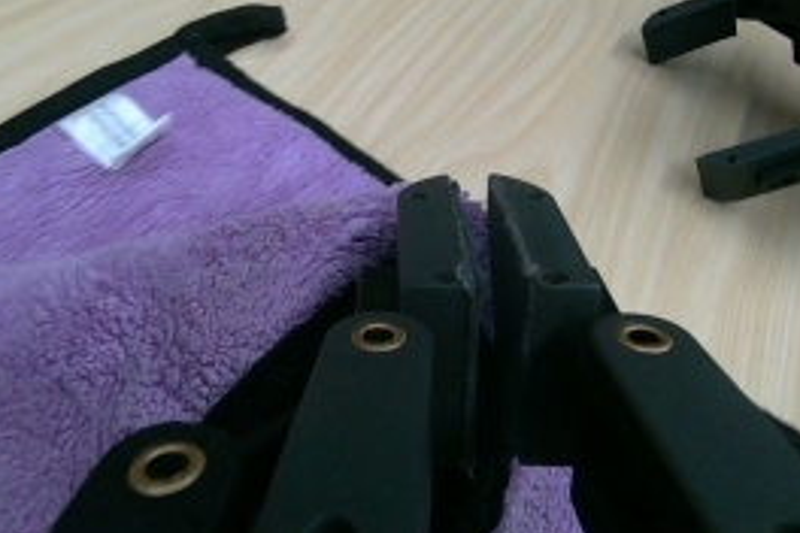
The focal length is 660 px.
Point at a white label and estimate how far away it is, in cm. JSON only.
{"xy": [116, 128], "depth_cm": 18.6}
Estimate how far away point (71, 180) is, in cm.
17.6
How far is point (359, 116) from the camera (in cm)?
22.7
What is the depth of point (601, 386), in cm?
6.8
